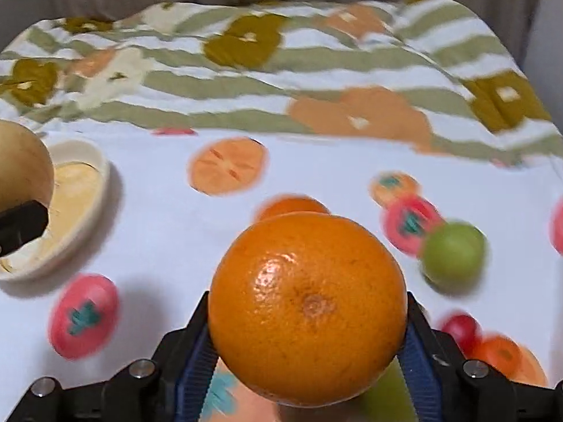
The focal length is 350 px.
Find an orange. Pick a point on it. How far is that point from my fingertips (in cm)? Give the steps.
Where the fingertips would meet: pixel (307, 307), depth: about 12.9 cm
Orange: pixel (308, 293), depth: about 8.4 cm
Forward = object depth - fingertip depth = 8.4 - 12.9 = -4.5 cm
Right of the fingertips: about 0.0 cm
Down from the fingertips: about -1.6 cm
Total distance = sqrt(forward^2 + right^2 + down^2) = sqrt((-4.5)^2 + 0.0^2 + (-1.6)^2) = 4.8 cm
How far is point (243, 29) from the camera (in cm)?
91.0
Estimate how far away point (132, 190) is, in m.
0.340
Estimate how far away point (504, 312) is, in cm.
23.8
